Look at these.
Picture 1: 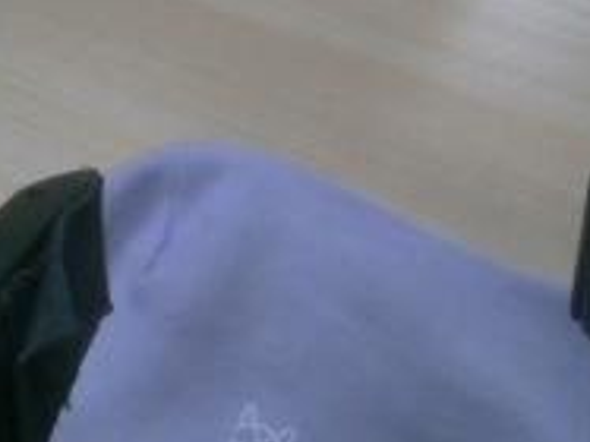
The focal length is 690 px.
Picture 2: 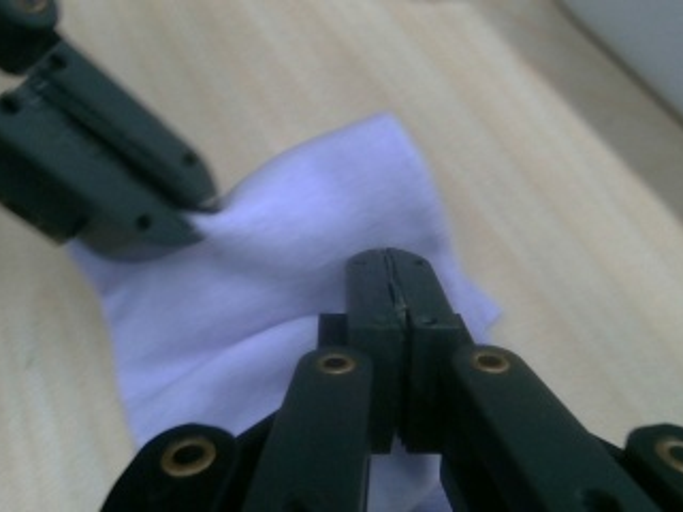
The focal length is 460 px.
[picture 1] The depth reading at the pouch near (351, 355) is 15.7 centimetres.
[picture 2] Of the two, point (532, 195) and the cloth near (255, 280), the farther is point (532, 195).
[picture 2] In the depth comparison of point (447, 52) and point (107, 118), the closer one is point (107, 118).
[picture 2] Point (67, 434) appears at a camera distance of 11.5 centimetres.
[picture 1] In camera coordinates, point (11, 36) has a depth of 21.7 centimetres.
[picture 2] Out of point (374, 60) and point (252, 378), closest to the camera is point (252, 378).
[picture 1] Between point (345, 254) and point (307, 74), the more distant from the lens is point (307, 74).
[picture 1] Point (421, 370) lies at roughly 15.4 centimetres from the camera.
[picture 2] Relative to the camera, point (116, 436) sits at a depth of 11.4 centimetres.
